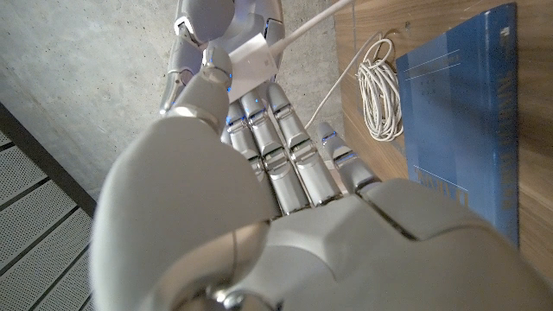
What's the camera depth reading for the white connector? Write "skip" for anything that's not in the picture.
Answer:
4.7 in
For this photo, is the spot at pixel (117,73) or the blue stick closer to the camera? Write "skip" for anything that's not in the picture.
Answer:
skip
